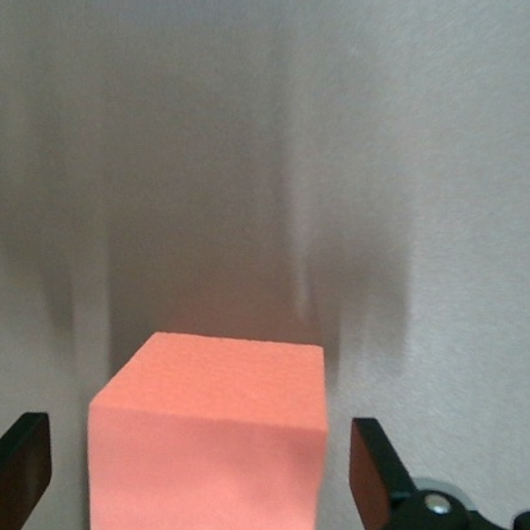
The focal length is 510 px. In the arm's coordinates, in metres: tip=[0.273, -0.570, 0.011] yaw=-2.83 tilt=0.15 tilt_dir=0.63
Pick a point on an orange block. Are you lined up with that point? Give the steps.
Orange block: at (207, 429)
Spot straight below the gripper: (201, 444)
Offset right in the image ≈ 0.011 m
Offset up in the image ≈ 0.027 m
Image right, in the arm's axes = (cos(yaw), sin(yaw)) = (cos(-2.83), sin(-2.83)) = (-0.952, -0.307)
Image up, in the arm's axes = (-sin(yaw), cos(yaw)) = (0.307, -0.952)
Move = offset right × image right + offset up × image up = 0.011 × (-0.952, -0.307) + 0.027 × (0.307, -0.952) = (-0.002, -0.029) m
Target = tip + move = (0.273, -0.570) + (-0.002, -0.029) = (0.271, -0.599) m
Length of the move = √((-0.002)² + (-0.029)²) = 0.029 m
Lined up (within 0.02 m)? 0.029 ≥ 0.02, so no
